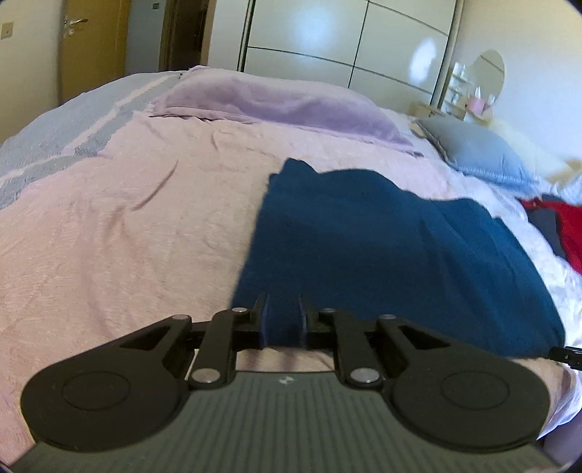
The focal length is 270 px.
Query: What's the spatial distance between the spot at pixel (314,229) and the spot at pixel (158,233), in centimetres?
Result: 15.9 cm
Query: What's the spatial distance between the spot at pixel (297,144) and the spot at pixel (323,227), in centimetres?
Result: 36.3 cm
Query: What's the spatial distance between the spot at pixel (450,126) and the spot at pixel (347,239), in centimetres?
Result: 88.2 cm
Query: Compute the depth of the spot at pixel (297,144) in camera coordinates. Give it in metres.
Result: 0.568 m
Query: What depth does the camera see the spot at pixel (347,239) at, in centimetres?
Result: 24.7 cm
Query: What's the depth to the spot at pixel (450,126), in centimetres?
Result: 81.6 cm
